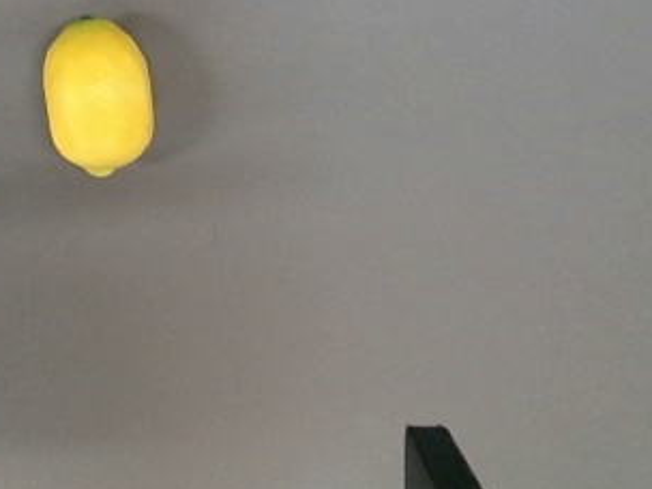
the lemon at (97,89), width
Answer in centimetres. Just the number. 5.6
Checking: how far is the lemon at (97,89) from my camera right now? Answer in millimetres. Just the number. 448
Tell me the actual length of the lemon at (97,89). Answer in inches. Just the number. 3.5
